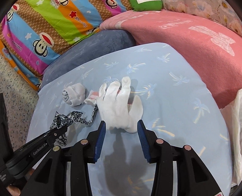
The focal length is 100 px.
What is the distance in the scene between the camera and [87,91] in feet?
0.820

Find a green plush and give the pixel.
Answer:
[145,2]

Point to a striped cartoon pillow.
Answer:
[42,26]

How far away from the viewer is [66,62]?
0.503 m

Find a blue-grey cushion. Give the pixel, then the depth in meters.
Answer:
(92, 50), 0.515 meters

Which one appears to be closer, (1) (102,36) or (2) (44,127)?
(2) (44,127)

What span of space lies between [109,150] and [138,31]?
53.9cm

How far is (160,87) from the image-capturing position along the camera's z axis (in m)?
0.189

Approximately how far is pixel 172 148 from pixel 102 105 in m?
0.129

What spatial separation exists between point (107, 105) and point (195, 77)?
0.207 meters

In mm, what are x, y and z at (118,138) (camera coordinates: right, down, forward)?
(-5, 70, 156)

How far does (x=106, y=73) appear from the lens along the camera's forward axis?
27.1cm

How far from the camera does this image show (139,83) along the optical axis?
8.33 inches

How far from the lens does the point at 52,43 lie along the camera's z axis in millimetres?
570

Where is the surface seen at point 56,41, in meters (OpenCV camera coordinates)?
(-0.546, -0.491, 0.583)

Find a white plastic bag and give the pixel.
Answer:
[239,120]

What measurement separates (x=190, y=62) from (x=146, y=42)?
27.1 centimetres

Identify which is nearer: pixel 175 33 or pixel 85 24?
pixel 175 33

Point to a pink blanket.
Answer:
(198,50)

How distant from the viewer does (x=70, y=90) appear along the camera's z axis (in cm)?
20.4

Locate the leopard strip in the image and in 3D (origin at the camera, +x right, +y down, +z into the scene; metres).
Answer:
(69,118), at (-0.096, 0.038, 0.158)

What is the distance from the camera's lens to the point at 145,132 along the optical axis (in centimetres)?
9.2

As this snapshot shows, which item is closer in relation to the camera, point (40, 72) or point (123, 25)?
point (123, 25)
